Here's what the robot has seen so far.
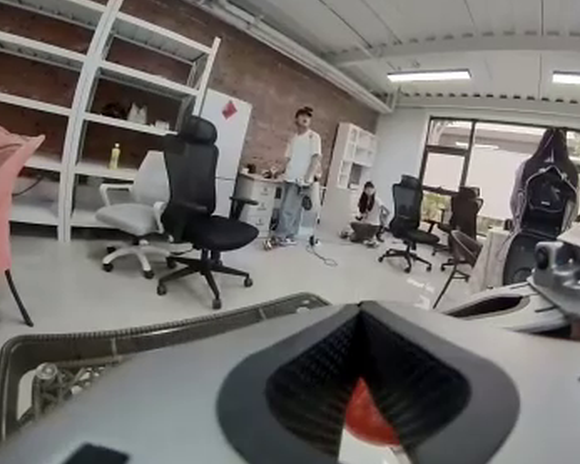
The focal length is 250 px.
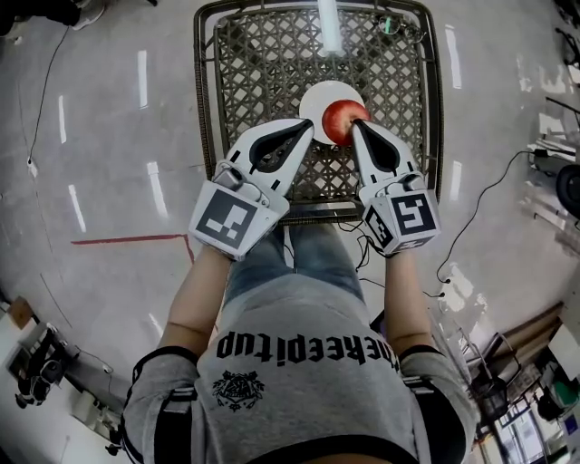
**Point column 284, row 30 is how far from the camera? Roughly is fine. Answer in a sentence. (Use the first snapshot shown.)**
The distance between the camera and point column 284, row 30 comes out to 9 feet.

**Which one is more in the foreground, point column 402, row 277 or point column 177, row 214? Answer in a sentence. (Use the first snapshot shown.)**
Of point column 402, row 277 and point column 177, row 214, the shallower in depth is point column 177, row 214.

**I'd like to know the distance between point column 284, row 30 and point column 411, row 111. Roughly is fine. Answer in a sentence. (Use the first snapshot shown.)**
The straight-line distance between point column 284, row 30 and point column 411, row 111 is 8 feet.

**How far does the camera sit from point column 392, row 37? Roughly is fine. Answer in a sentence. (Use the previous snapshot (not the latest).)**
Looking through the camera, point column 392, row 37 is about 7 feet away.

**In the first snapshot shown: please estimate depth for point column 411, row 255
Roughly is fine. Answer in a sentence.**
The z-distance from the camera to point column 411, row 255 is 9 feet.

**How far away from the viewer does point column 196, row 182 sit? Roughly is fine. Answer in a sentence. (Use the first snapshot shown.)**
The camera sees point column 196, row 182 at a depth of 6 feet.

